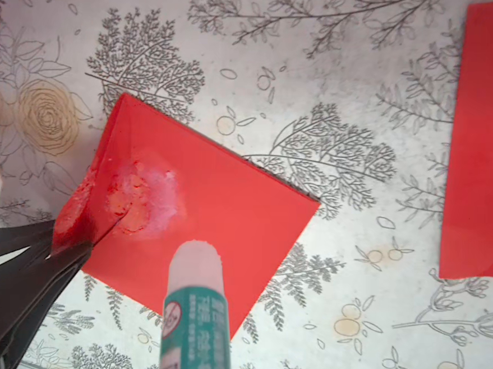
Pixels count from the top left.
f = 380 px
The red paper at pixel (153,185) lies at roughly 18.4 centimeters from the camera.
